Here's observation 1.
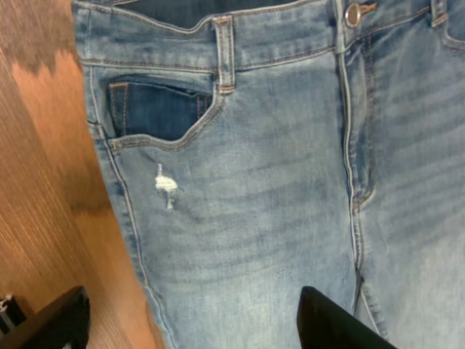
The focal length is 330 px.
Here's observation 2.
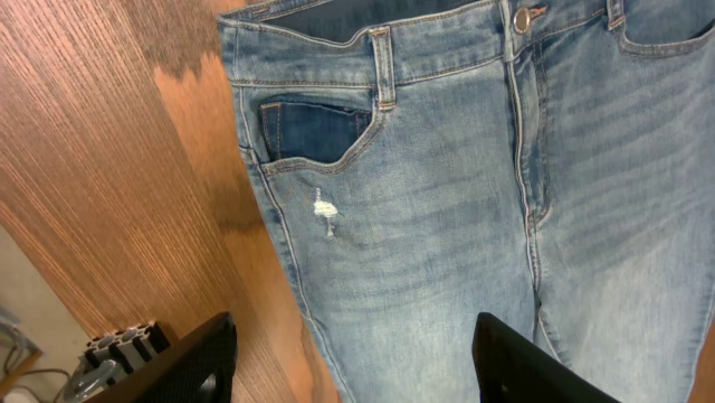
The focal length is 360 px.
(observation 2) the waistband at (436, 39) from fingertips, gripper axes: 5.4 centimeters to the right, then 6.3 centimeters up, then 20.5 centimeters forward
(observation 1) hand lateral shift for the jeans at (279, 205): 7.7 centimeters to the right
